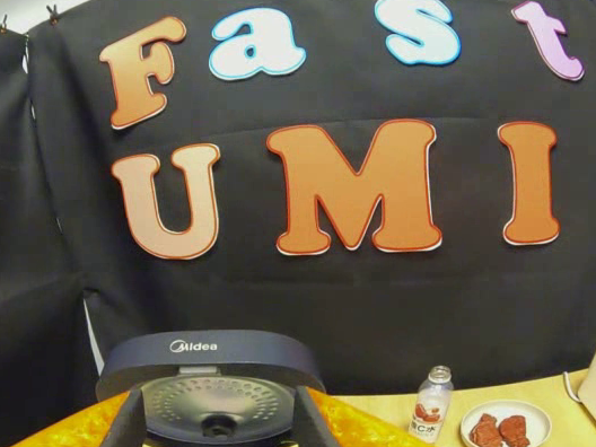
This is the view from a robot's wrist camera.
distance camera the surface at (431,312)
Use a full sentence.
Answer: The picture puts the surface at (431,312) at a depth of 73.8 centimetres.
distance camera the surface at (291,75)
Use a full sentence.
Answer: The picture puts the surface at (291,75) at a depth of 77.5 centimetres.
distance camera the surface at (44,95)
Use a full sentence.
Answer: The picture puts the surface at (44,95) at a depth of 92.6 centimetres.
distance camera the surface at (27,264)
Use a full sentence.
Answer: The picture puts the surface at (27,264) at a depth of 78.4 centimetres.
